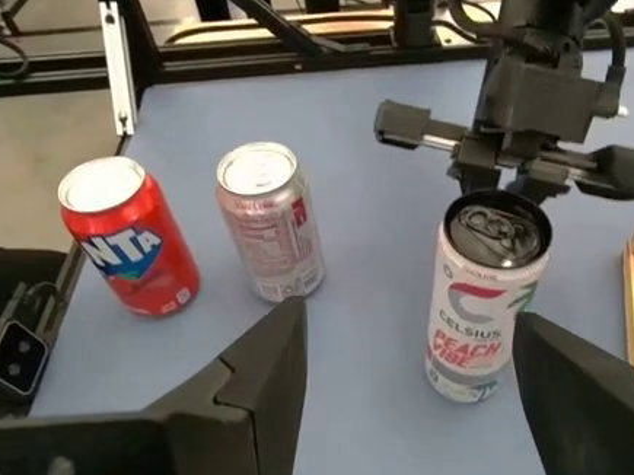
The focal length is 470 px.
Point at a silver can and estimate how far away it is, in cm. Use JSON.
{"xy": [264, 198], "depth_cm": 31.4}
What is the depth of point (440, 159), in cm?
57.0
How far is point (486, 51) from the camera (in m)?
0.72
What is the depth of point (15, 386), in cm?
33.1
